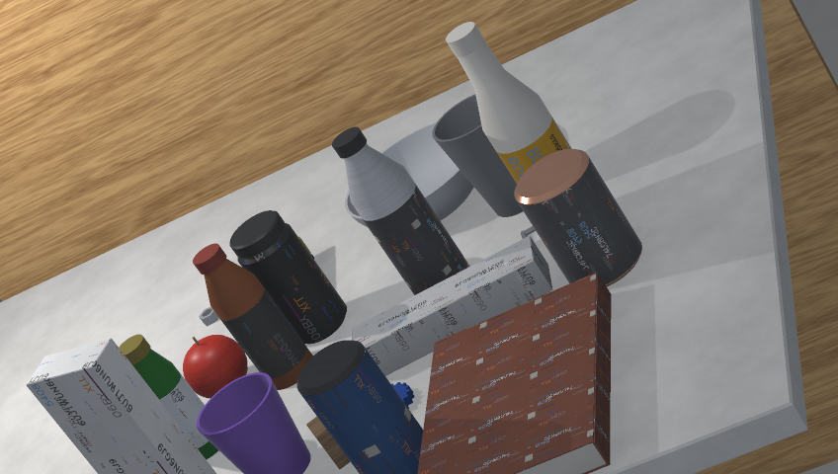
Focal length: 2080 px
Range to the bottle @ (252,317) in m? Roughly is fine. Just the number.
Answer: 2.0
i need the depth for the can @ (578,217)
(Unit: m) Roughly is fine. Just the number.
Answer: 1.8
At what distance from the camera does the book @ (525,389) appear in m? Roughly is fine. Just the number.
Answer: 1.7
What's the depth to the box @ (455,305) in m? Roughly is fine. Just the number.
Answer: 1.9
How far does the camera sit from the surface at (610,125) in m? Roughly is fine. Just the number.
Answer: 2.1
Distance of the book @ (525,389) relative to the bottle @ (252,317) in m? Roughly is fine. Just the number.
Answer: 0.4
